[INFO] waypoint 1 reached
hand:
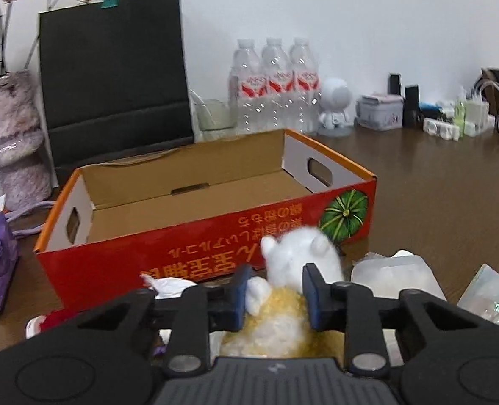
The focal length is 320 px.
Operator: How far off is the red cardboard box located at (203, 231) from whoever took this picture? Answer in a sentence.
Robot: The camera is separated from the red cardboard box located at (203, 231) by 9.9 inches.
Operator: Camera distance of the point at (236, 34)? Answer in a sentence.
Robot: The point at (236, 34) has a depth from the camera of 23.0 inches.
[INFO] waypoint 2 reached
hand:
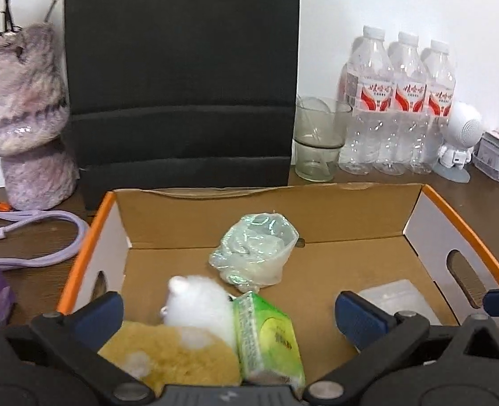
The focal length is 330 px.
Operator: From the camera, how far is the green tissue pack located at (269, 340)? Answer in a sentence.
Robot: The camera is separated from the green tissue pack located at (269, 340) by 7.8 inches.
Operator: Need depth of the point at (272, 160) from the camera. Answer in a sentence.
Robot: The distance from the camera to the point at (272, 160) is 15.2 inches.
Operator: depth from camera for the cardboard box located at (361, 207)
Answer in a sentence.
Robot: The camera sees the cardboard box located at (361, 207) at a depth of 13.0 inches.
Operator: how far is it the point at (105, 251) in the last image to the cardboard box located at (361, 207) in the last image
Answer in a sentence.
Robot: Measured in 3D, the distance from the point at (105, 251) in the last image to the cardboard box located at (361, 207) in the last image is 9.7 inches.
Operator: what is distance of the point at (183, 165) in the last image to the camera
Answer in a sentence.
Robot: The camera's distance to the point at (183, 165) in the last image comes out to 14.7 inches.
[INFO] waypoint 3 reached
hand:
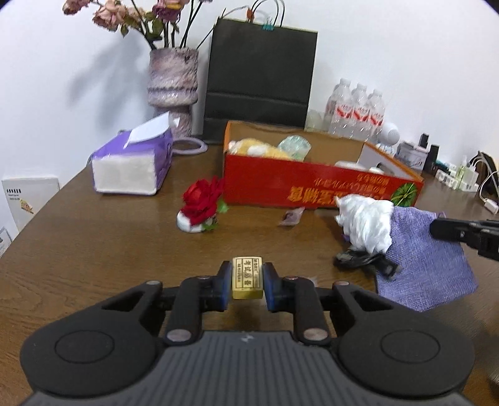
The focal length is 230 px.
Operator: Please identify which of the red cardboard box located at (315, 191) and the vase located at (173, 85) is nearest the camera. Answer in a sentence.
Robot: Checking the red cardboard box located at (315, 191) against the vase located at (173, 85), the one with less depth is the red cardboard box.
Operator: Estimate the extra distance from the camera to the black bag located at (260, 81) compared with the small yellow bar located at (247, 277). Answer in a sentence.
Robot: The distance from the camera to the black bag located at (260, 81) exceeds that to the small yellow bar located at (247, 277) by 14.2 inches.
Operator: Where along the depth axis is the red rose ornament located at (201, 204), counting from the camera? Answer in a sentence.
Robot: The range from the camera to the red rose ornament located at (201, 204) is 9.1 inches.
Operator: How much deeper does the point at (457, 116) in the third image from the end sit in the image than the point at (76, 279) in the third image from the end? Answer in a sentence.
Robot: The distance from the camera to the point at (457, 116) in the third image from the end exceeds that to the point at (76, 279) in the third image from the end by 15.7 inches.
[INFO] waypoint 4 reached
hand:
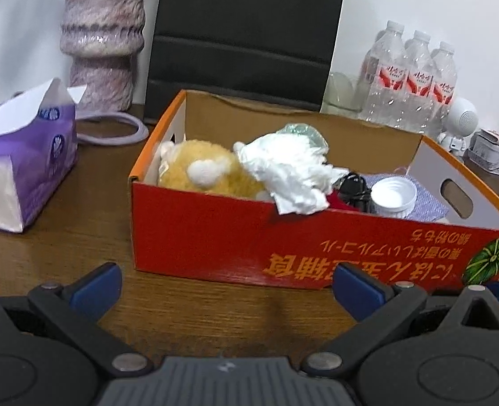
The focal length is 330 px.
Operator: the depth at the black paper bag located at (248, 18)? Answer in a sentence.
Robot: From where the picture was taken, the black paper bag located at (248, 18) is about 15.6 inches away.
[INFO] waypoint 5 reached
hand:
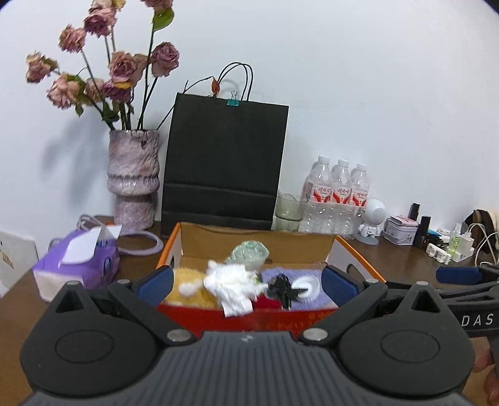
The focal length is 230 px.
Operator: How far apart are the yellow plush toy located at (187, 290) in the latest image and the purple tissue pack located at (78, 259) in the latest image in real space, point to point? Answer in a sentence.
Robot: The distance from the yellow plush toy located at (187, 290) in the latest image to the purple tissue pack located at (78, 259) in the latest image is 5.8 inches.
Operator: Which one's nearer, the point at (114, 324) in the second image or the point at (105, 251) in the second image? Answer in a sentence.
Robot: Depth-wise, of the point at (114, 324) in the second image and the point at (105, 251) in the second image, the nearer is the point at (114, 324) in the second image.
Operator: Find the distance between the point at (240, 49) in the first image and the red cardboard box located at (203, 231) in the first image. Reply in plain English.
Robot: Straight-line distance, the point at (240, 49) in the first image to the red cardboard box located at (203, 231) in the first image: 18.1 inches.
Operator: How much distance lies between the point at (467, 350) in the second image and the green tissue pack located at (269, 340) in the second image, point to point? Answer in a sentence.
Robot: Taking depth into account, the point at (467, 350) in the second image and the green tissue pack located at (269, 340) in the second image are 5.6 inches apart.
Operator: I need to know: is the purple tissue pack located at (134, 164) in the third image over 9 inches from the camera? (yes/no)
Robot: Yes
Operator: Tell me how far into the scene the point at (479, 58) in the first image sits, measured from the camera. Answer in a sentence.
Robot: Relative to the camera, the point at (479, 58) in the first image sits at a depth of 33.0 inches.
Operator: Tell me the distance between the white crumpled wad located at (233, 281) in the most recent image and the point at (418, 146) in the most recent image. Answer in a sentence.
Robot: Going straight from the white crumpled wad located at (233, 281) in the most recent image to the point at (418, 146) in the most recent image covers 30.6 inches.
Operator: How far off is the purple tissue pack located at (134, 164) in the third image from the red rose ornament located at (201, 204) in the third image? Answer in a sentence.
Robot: The actual distance between the red rose ornament located at (201, 204) in the third image and the purple tissue pack located at (134, 164) in the third image is close to 4.9 inches.
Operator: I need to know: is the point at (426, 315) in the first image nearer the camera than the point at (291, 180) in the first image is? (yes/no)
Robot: Yes
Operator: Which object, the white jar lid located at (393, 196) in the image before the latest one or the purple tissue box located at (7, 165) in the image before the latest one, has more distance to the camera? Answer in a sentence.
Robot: Of the white jar lid located at (393, 196) in the image before the latest one and the purple tissue box located at (7, 165) in the image before the latest one, the one with the larger depth is the white jar lid.
